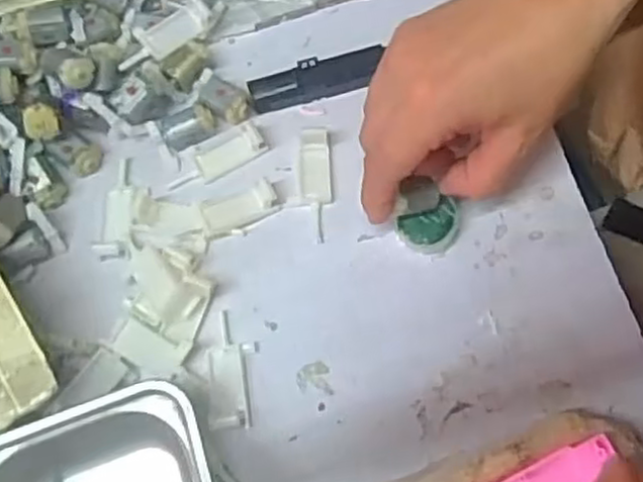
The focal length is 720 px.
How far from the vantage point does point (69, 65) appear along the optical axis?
0.399 metres

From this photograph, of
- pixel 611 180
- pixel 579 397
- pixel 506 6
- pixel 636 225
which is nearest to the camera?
pixel 506 6

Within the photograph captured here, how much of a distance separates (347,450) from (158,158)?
0.190 m

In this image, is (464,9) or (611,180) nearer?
(464,9)

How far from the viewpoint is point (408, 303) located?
1.232 feet

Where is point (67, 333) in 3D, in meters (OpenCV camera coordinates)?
(-0.130, 0.047, 0.386)

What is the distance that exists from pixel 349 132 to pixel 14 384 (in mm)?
209

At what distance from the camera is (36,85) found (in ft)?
1.367

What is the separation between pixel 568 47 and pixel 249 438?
0.238 m

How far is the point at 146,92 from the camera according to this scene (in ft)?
1.293

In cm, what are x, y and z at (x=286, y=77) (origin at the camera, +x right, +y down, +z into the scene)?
(-2.0, -9.4, 41.0)

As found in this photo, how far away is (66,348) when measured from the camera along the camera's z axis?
38.3 centimetres

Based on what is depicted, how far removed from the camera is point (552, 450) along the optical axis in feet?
1.010

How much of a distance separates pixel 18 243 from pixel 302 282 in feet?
0.491

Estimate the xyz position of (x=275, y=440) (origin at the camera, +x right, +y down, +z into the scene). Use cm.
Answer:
(-2.2, 9.7, 36.4)

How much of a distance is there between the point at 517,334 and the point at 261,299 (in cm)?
13.4

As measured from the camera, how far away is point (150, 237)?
15.46 inches

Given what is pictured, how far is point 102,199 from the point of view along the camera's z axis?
409 mm

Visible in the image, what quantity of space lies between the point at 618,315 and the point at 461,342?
0.265ft

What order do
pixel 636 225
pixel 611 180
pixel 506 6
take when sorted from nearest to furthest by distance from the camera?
pixel 506 6, pixel 636 225, pixel 611 180

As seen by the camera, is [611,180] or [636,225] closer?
[636,225]

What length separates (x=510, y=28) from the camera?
0.297 meters
